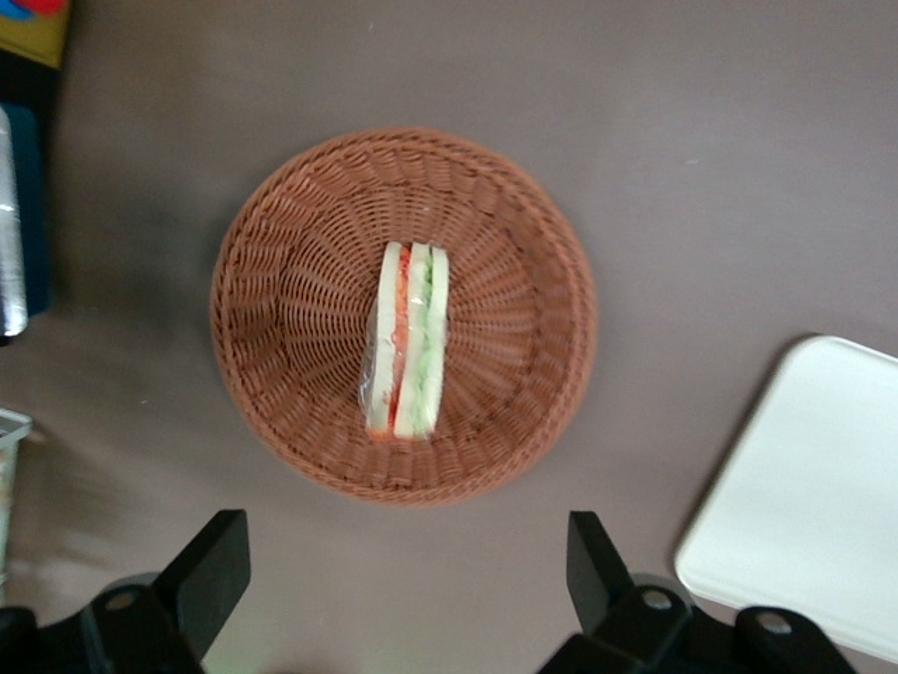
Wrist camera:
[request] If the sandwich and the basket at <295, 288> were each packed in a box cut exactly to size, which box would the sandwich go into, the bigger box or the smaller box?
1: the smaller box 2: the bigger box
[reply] 1
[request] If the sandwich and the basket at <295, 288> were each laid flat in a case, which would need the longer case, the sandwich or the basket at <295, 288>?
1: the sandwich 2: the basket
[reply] 2
